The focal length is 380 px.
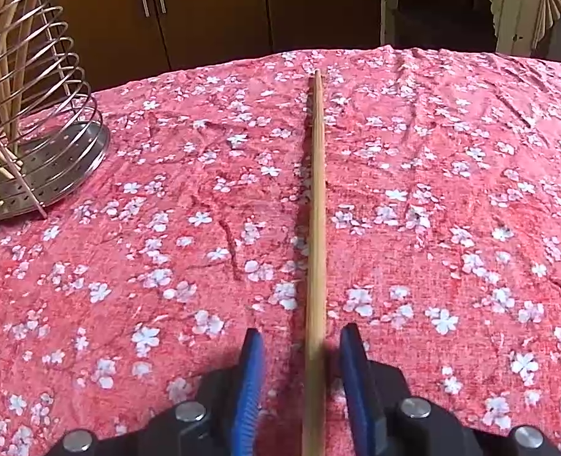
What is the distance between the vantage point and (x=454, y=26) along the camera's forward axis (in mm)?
855

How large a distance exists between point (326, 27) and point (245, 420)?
1375 mm

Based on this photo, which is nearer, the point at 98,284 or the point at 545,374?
the point at 545,374

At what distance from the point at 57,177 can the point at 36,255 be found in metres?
0.044

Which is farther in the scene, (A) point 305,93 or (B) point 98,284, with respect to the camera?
(A) point 305,93

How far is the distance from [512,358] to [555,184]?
4.82 inches

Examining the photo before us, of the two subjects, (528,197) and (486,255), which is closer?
(486,255)

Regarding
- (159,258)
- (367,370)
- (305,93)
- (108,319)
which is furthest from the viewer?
(305,93)

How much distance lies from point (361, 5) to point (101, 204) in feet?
4.237

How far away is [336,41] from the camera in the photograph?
4.112ft

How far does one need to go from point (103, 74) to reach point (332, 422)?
1428 millimetres

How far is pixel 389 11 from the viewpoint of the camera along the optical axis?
1.089m

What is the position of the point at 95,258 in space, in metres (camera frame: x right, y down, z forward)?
(-0.088, 0.014, 0.164)

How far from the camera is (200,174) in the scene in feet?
0.645

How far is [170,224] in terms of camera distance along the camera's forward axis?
6.90 inches

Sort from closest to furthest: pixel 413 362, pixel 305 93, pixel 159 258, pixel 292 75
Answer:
1. pixel 413 362
2. pixel 159 258
3. pixel 305 93
4. pixel 292 75

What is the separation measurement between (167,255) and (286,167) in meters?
0.076

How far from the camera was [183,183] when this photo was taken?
0.633ft

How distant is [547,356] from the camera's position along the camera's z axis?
0.109 m

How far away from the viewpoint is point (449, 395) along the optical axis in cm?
10.7

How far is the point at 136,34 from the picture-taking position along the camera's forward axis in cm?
111.9

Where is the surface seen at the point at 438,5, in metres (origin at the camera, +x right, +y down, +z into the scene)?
(0.548, -0.810, 1.093)

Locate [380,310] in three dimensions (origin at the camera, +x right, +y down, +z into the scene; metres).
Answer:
(0.036, 0.030, 0.132)
